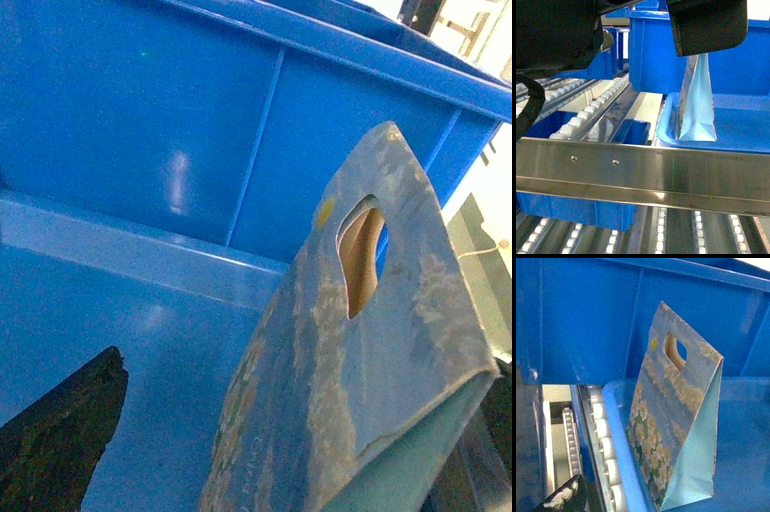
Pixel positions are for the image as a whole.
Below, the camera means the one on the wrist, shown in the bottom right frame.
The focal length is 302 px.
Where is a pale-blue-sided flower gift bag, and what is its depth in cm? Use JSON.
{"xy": [677, 410], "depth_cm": 24.4}
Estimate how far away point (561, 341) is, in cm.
34.8
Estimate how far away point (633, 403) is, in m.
0.334
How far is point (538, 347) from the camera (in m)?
0.344
